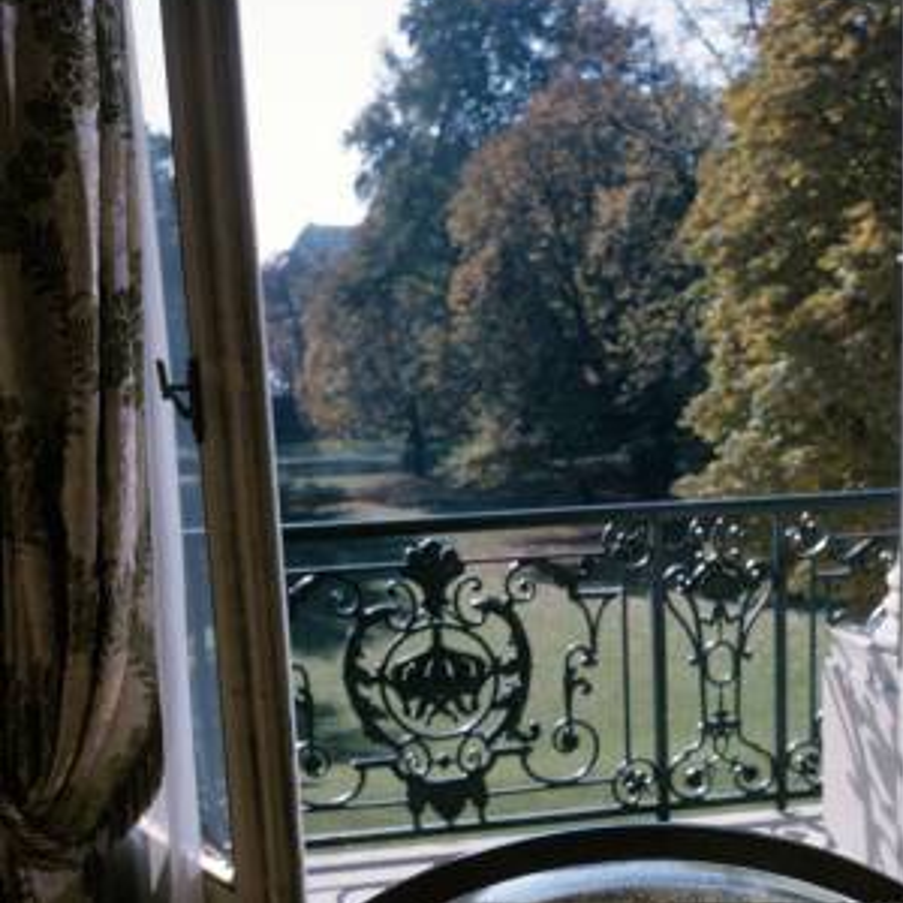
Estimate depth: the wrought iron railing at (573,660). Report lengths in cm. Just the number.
461.1

